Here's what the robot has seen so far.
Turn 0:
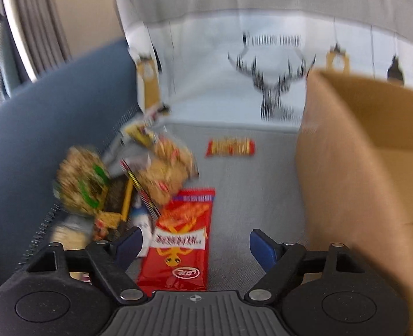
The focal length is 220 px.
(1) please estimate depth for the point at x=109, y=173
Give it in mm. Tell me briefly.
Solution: Maybe 290 millimetres.
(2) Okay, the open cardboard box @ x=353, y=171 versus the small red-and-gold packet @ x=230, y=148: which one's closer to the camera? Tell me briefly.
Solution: The open cardboard box is the nearer one.
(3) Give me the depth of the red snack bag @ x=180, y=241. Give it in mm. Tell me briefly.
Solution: About 190 millimetres.
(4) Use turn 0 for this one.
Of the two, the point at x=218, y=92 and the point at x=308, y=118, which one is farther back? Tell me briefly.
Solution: The point at x=218, y=92 is more distant.
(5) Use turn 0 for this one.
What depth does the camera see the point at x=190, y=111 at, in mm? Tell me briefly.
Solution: Its depth is about 404 millimetres.
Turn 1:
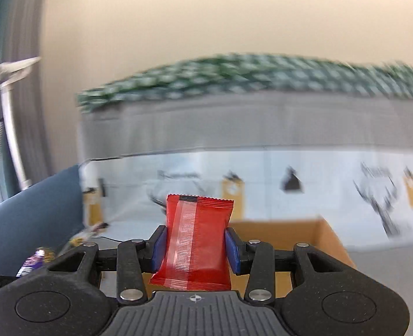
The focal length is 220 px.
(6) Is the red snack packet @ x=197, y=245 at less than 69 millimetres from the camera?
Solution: No
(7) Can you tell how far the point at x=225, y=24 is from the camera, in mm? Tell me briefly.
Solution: Depth: 678 millimetres.
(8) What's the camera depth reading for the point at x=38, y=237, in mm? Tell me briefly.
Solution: The point at x=38, y=237 sits about 366 millimetres away.
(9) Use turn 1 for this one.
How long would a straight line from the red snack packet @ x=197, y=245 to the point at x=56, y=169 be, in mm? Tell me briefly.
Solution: Approximately 1107 millimetres.
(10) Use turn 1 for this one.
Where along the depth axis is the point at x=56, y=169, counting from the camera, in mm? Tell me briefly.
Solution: 927 millimetres.
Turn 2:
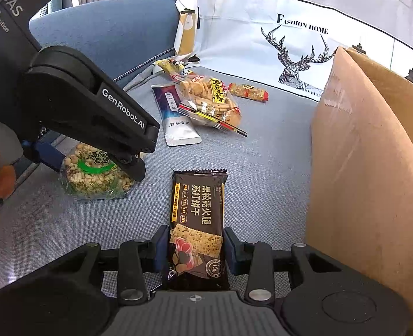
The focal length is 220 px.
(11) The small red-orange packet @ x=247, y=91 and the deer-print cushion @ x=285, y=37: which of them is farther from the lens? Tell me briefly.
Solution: The deer-print cushion is farther.
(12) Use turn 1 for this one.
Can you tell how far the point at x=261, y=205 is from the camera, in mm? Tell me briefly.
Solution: The depth is 573 millimetres.
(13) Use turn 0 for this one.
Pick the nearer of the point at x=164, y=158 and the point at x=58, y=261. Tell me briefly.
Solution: That would be the point at x=58, y=261.
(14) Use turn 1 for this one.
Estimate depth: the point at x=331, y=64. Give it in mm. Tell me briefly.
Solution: It's roughly 607 millimetres from the lens.
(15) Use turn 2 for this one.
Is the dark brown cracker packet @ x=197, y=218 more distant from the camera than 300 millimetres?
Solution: No
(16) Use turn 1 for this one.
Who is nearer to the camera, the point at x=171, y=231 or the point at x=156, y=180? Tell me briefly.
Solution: the point at x=171, y=231
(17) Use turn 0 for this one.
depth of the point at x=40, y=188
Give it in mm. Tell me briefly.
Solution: I'd estimate 194 millimetres.
